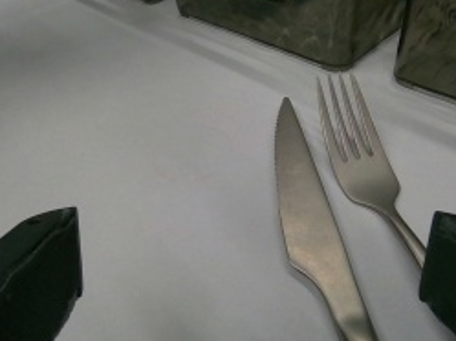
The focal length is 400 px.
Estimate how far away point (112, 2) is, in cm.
33.4
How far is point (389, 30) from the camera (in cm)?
24.0
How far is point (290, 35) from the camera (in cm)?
23.2
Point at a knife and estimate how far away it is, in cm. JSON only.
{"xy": [312, 233], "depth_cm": 15.5}
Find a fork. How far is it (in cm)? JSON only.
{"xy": [363, 169], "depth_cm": 17.6}
